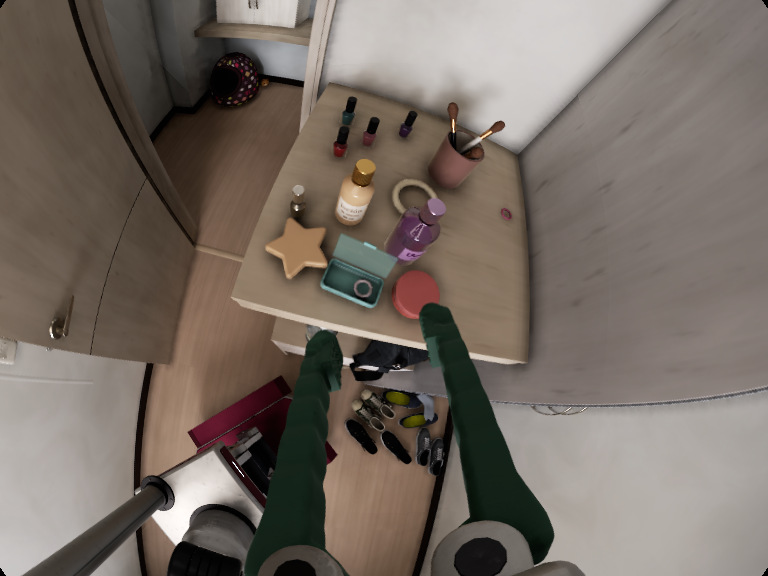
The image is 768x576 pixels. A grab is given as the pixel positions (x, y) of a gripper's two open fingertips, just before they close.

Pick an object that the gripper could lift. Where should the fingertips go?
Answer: [[395, 123], [419, 127]]

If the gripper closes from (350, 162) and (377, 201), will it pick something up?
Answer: Yes

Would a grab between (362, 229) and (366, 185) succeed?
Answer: No

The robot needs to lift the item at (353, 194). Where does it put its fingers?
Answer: [[337, 166], [377, 201]]

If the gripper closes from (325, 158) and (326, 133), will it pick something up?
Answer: No

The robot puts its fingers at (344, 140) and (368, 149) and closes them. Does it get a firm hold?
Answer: No

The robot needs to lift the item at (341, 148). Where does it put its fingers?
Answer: [[329, 138], [352, 148]]

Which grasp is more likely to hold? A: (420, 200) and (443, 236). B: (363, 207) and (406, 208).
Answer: A

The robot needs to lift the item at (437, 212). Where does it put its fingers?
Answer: [[411, 208], [439, 232]]

